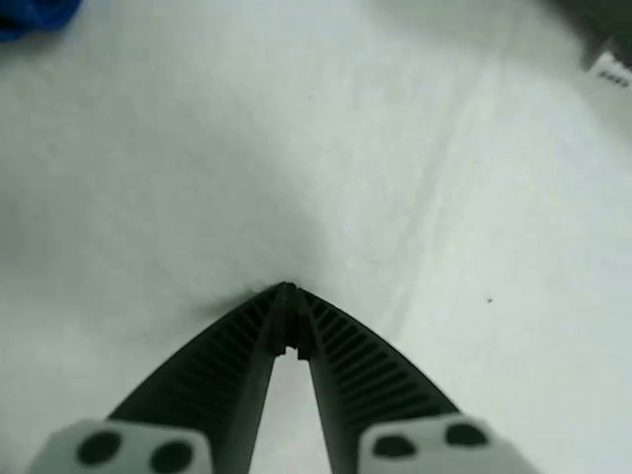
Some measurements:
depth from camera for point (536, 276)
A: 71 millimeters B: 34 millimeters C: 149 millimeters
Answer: C
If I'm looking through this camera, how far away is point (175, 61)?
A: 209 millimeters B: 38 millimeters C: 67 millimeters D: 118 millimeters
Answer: D
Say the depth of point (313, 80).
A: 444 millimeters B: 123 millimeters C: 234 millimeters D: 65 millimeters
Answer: B
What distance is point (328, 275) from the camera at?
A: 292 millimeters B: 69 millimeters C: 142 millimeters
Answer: C
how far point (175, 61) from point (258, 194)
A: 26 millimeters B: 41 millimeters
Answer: B
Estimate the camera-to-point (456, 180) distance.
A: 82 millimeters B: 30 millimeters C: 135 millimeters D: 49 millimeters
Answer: C
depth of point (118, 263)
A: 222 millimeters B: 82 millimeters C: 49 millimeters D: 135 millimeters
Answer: D
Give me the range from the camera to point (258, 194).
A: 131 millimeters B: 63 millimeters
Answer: A
